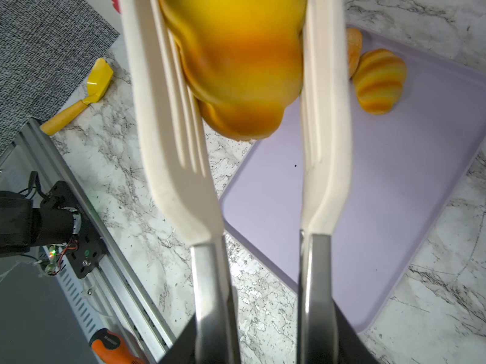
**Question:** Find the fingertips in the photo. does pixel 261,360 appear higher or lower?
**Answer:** lower

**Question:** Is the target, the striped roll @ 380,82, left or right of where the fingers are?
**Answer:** right

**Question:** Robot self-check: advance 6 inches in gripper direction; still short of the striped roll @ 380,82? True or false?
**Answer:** true

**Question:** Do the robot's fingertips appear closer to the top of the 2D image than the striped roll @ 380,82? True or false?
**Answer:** false

